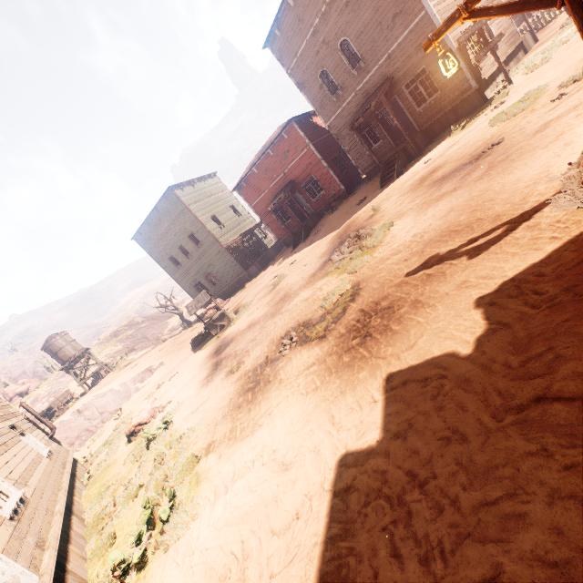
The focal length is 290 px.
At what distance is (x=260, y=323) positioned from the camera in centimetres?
1150

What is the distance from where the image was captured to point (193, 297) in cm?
3238

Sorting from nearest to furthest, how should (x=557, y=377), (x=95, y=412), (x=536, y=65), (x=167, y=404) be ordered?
(x=557, y=377) → (x=167, y=404) → (x=536, y=65) → (x=95, y=412)

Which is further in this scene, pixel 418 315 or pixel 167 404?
pixel 167 404

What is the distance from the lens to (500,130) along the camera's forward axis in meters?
9.23

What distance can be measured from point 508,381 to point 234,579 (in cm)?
349

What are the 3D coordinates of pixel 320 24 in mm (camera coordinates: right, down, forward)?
(1567, -14596, 15914)

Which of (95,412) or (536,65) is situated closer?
(536,65)

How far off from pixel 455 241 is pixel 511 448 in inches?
165

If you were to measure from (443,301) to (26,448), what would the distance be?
39.8 feet

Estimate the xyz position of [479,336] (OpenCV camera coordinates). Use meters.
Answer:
(2.18, 0.52, 3.37)

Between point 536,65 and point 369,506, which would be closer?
point 369,506

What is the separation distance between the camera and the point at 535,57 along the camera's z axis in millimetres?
12953

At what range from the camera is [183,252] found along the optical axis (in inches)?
1172

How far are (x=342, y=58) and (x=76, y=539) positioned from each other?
22317mm

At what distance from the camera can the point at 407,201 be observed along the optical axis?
10258mm

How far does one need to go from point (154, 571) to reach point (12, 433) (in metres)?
8.48

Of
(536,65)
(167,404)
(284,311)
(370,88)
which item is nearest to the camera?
(284,311)

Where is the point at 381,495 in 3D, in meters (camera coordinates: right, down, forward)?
(0.84, 1.90, 2.72)

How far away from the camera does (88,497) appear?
8.63 metres

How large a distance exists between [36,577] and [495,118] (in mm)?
16332

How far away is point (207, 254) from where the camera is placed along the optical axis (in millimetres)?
28859

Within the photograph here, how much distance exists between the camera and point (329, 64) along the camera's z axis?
1700 cm
